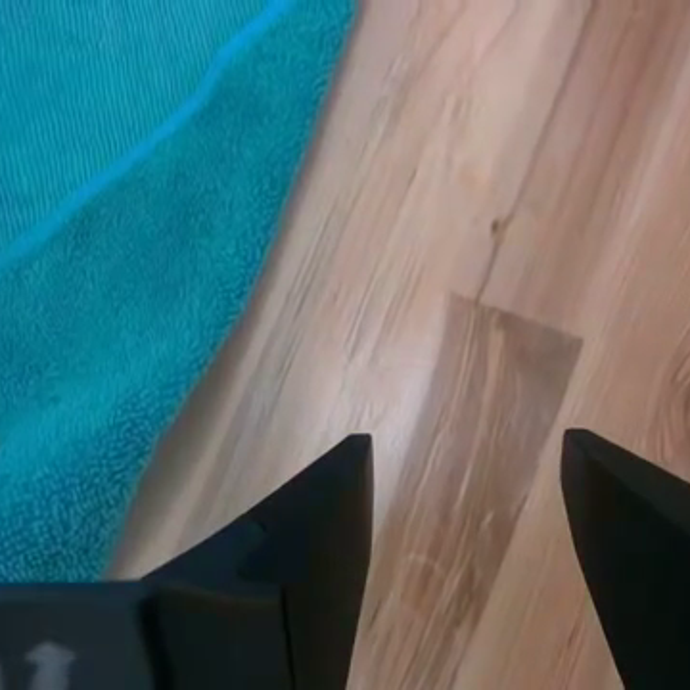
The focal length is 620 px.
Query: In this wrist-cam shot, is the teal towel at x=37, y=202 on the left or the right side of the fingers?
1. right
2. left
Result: 2.
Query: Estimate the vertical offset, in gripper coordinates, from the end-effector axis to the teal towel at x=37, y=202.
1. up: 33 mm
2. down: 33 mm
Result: 1.
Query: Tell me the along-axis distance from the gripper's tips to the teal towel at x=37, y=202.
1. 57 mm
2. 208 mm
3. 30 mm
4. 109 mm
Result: 4.
